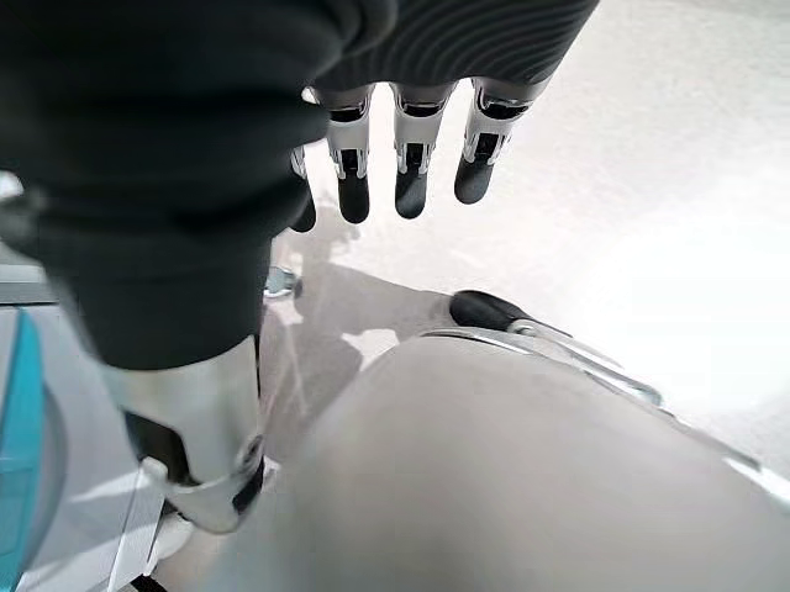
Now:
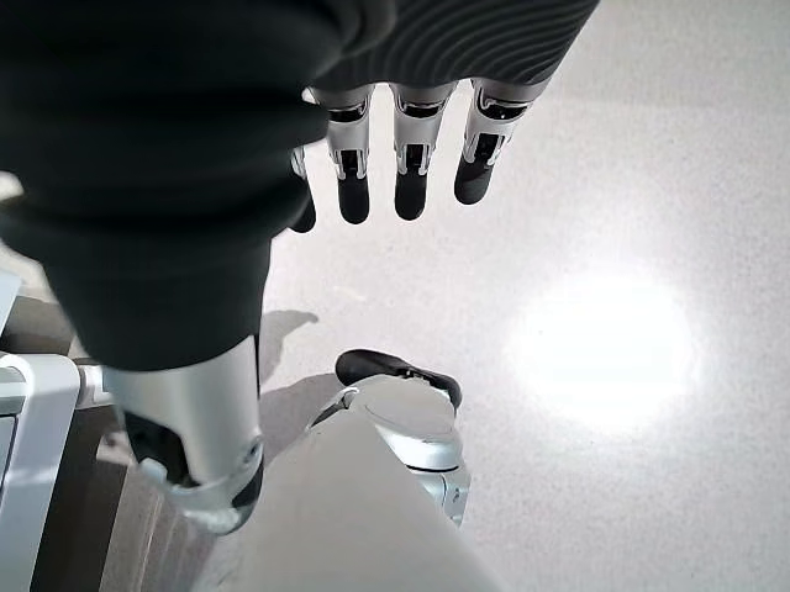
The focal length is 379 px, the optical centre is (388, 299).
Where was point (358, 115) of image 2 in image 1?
on the gripper
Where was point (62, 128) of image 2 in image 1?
on the gripper
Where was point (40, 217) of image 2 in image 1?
on the gripper
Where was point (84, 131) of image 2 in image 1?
on the gripper
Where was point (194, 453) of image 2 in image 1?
on the gripper
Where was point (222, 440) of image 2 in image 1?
on the gripper
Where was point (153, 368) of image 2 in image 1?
on the gripper
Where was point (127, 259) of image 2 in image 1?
on the gripper
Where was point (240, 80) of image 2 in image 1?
on the gripper
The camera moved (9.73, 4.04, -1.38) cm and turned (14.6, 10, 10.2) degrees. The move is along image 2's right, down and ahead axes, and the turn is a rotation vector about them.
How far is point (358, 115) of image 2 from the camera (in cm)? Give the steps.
In image 1: it moves with the camera, so can't triangulate
Depth by eye ≈ 12.9 cm
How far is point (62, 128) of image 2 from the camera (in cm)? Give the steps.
In image 1: it moves with the camera, so can't triangulate
Depth by eye ≈ 4.1 cm
